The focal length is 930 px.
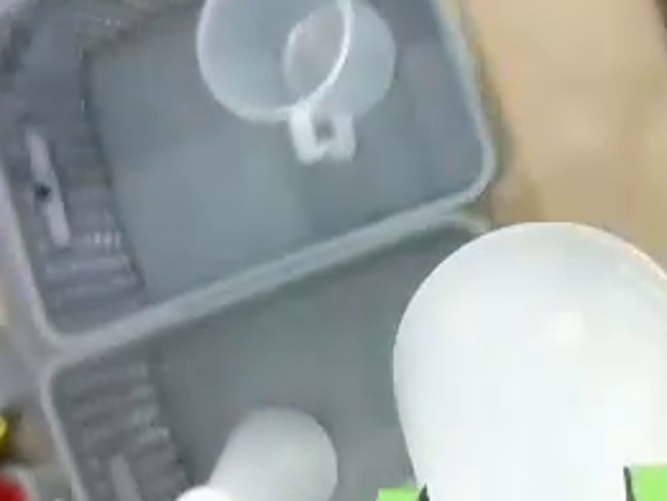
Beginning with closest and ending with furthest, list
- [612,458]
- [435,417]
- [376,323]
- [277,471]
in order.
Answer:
[612,458]
[435,417]
[277,471]
[376,323]

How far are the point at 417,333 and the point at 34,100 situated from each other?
19.28 inches

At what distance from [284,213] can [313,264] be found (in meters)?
0.139

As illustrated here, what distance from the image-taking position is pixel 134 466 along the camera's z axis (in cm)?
63.2

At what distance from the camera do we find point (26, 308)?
5.923 feet

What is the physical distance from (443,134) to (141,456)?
0.308m

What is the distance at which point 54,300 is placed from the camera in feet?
1.937

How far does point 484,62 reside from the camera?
1.985ft

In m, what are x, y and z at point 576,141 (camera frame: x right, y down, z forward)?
(0.157, -0.072, 0.588)

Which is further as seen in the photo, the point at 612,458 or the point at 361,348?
the point at 361,348

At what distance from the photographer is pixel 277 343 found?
0.658m

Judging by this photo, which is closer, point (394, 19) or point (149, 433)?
point (394, 19)

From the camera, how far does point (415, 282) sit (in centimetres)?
62.2

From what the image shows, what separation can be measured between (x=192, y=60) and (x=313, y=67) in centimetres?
9.5

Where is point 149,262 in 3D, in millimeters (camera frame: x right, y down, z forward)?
(-138, 8, 685)

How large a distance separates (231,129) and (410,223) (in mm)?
213

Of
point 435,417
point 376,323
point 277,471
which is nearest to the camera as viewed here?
point 435,417

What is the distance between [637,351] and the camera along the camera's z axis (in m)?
0.197

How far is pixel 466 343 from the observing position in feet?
0.656

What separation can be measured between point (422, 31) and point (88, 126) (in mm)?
261

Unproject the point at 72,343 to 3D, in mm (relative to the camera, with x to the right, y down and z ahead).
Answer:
(-166, 58, 570)

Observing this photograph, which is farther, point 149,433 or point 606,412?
point 149,433

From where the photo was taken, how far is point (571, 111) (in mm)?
589
